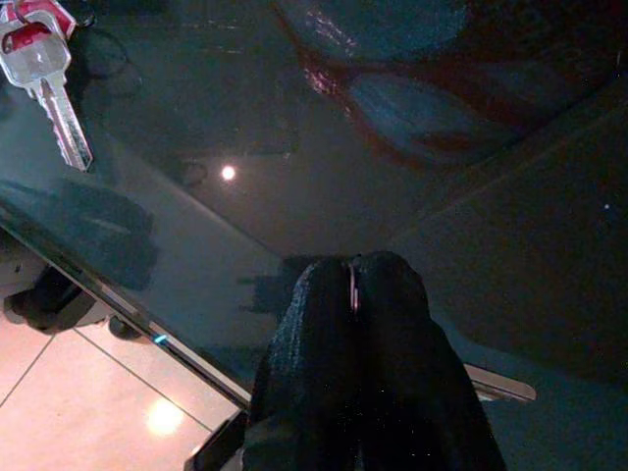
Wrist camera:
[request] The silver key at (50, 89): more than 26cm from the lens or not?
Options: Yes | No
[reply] No
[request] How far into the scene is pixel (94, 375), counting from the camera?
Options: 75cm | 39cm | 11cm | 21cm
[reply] 75cm
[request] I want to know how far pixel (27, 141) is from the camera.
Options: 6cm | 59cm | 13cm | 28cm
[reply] 13cm
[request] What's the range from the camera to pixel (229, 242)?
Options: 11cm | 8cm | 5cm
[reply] 11cm
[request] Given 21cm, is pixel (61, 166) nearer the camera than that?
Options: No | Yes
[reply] Yes
